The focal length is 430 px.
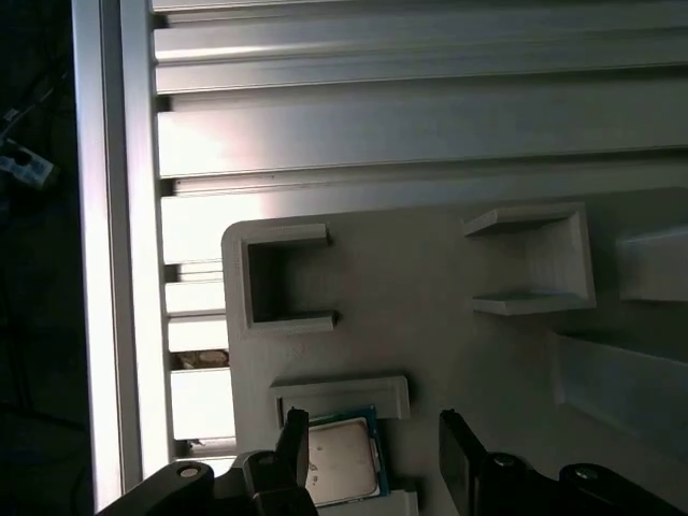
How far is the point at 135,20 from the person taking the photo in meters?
0.197

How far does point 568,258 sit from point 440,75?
0.103 meters

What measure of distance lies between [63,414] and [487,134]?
1168 millimetres

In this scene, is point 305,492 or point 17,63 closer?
point 305,492

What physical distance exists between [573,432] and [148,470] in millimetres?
190

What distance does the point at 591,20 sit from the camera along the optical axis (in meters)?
0.200

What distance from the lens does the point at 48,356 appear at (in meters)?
1.003

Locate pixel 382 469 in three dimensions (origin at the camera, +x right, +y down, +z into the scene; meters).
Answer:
(0.016, 0.084, 0.173)

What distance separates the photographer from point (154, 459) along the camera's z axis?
7.46 inches

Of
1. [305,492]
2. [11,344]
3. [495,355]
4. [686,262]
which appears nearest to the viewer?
[305,492]

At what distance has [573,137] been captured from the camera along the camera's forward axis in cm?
19.7

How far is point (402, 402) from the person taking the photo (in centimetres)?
17.3

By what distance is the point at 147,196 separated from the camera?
0.634 ft

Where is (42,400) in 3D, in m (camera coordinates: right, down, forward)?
(-0.719, 0.326, 1.001)

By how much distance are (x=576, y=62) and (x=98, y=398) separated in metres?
0.269

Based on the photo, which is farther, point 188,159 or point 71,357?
point 71,357

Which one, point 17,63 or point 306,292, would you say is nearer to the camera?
point 306,292

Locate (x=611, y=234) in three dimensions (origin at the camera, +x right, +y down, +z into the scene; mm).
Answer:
(119, -13, 188)

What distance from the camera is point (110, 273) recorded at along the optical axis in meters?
0.191

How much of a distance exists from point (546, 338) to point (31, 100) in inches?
50.08

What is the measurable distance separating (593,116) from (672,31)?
5.6 cm

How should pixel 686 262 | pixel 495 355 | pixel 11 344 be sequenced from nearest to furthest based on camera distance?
1. pixel 686 262
2. pixel 495 355
3. pixel 11 344

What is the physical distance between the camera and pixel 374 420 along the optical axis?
0.567 ft
